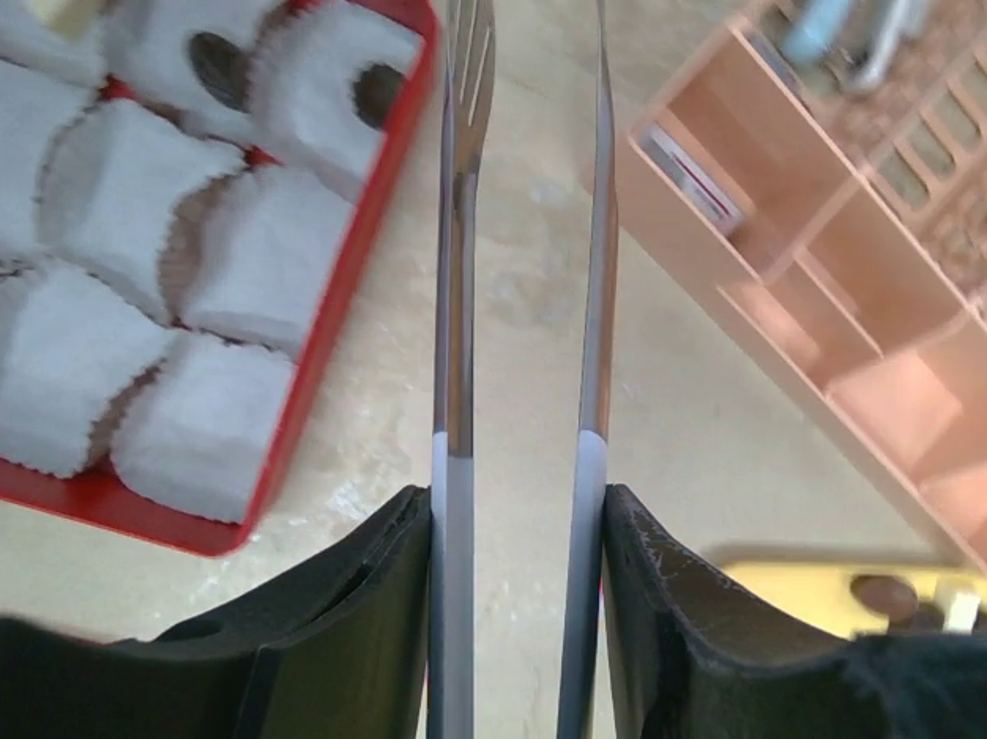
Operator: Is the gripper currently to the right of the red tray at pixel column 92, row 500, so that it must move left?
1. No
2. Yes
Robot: 2
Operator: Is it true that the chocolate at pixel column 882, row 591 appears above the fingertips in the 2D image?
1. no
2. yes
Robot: 1
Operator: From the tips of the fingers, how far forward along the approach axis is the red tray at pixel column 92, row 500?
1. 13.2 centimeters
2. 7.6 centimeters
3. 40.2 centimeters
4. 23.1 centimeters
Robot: 2
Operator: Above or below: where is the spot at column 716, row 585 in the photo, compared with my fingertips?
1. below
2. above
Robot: 1
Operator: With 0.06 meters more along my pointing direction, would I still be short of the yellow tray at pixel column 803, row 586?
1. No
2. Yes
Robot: 2
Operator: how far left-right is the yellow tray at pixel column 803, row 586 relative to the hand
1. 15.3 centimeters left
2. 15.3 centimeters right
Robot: 2
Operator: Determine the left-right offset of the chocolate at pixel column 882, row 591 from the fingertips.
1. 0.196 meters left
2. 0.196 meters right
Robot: 2
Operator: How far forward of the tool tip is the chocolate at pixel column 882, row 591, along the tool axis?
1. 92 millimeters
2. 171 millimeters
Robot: 1
